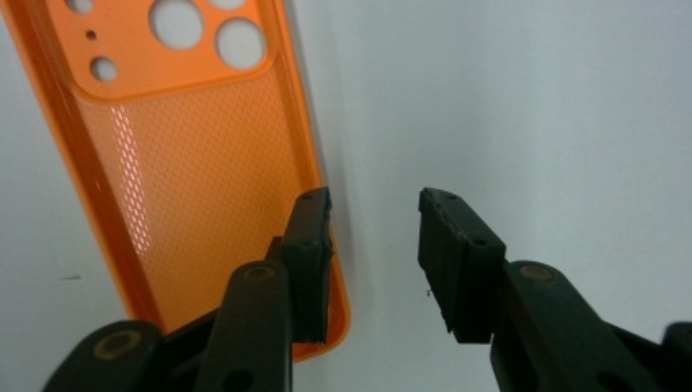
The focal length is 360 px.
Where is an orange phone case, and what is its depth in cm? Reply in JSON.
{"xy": [183, 138], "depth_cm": 12.0}
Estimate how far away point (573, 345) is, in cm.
5.0
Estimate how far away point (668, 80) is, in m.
0.160
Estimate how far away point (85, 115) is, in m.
0.112
